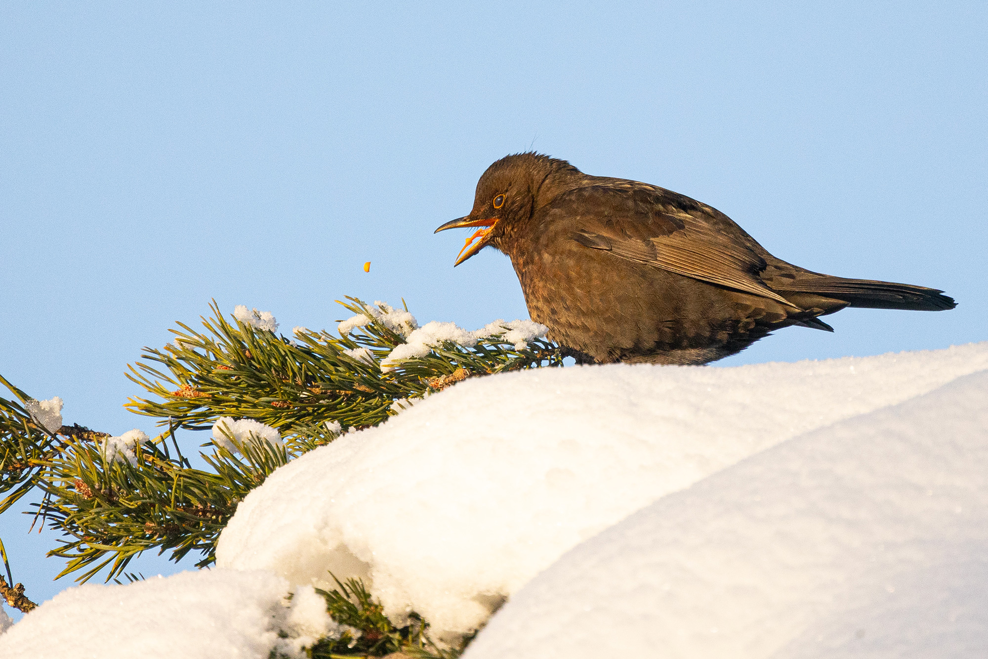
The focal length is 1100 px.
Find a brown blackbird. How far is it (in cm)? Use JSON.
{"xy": [649, 268], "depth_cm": 51.9}
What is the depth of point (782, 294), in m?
0.541
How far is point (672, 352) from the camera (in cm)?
51.1
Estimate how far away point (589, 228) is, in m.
0.529
